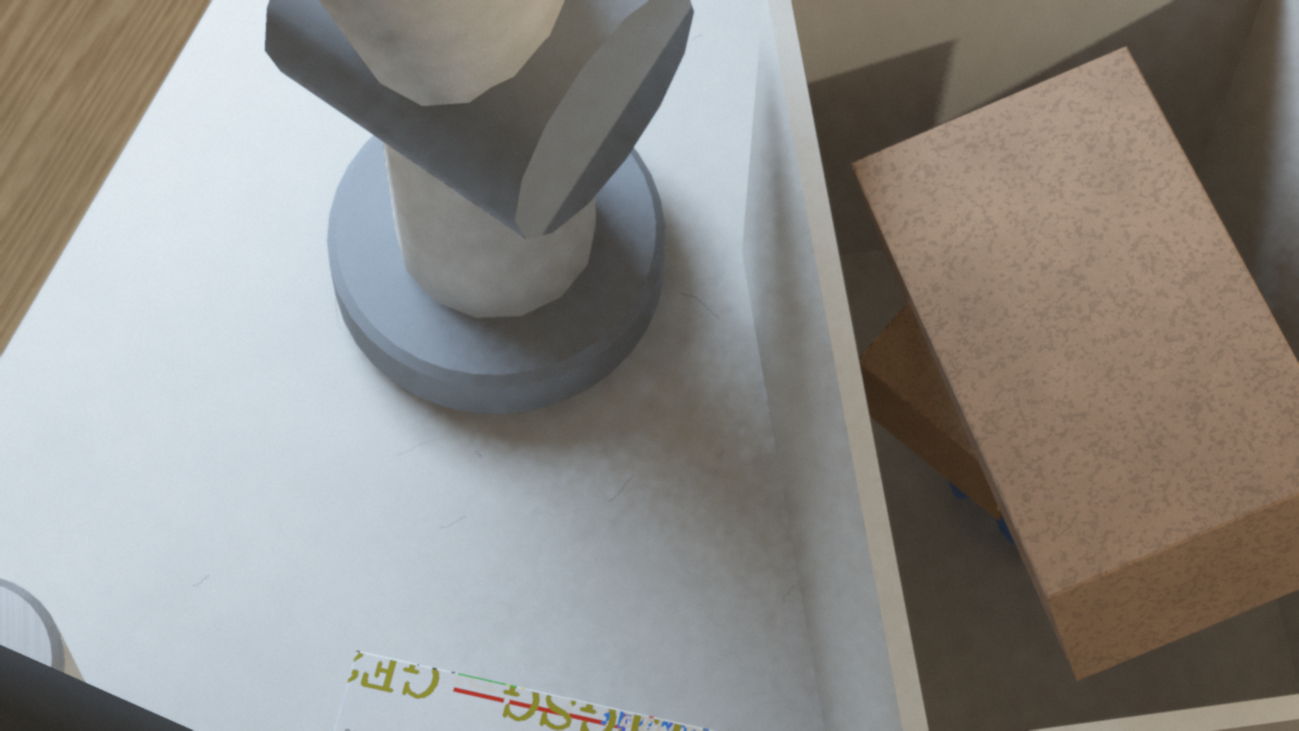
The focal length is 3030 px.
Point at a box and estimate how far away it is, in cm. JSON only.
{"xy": [1100, 357], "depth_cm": 102.4}
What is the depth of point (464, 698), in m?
0.999
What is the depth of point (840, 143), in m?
1.204
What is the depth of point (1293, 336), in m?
1.162
